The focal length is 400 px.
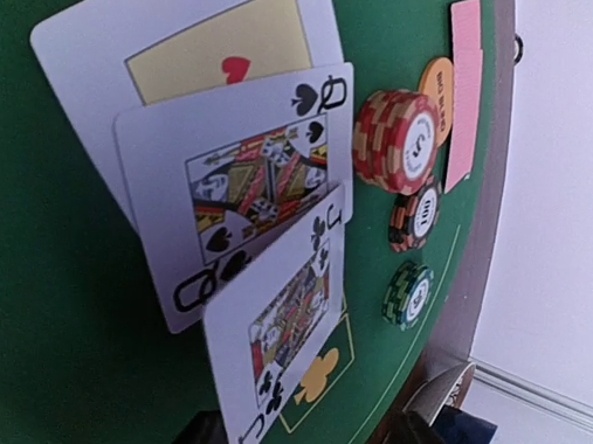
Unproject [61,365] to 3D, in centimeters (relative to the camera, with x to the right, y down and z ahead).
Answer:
(-5.7, 3.5, 8.1)

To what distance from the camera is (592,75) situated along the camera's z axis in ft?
0.997

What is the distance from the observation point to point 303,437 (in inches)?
7.77

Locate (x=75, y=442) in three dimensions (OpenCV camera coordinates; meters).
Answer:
(-0.062, 0.062, 0.088)

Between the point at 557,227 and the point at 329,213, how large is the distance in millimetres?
418

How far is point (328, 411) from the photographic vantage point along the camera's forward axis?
209mm

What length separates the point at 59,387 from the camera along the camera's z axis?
82 millimetres

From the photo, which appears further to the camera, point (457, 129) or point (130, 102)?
point (457, 129)

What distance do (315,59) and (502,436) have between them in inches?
27.42

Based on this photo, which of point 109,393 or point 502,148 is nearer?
point 109,393

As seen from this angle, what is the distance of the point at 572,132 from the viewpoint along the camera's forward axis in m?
0.351

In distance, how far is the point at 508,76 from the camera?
0.317m

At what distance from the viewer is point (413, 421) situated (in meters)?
0.084

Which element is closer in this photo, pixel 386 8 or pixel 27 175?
pixel 27 175

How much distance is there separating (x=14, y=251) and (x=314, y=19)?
10.3 cm

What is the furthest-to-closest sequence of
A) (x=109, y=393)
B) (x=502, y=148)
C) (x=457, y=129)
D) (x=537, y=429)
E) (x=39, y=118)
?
1. (x=537, y=429)
2. (x=502, y=148)
3. (x=457, y=129)
4. (x=109, y=393)
5. (x=39, y=118)

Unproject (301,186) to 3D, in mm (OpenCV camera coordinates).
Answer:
(2, -12, 131)

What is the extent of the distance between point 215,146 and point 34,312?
0.060 metres

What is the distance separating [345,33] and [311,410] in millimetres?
178

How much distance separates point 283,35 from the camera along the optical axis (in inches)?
4.12

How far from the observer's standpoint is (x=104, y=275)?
8.5 cm

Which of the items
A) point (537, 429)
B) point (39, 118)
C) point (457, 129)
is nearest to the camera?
point (39, 118)

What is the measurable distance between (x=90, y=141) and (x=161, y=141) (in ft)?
0.058
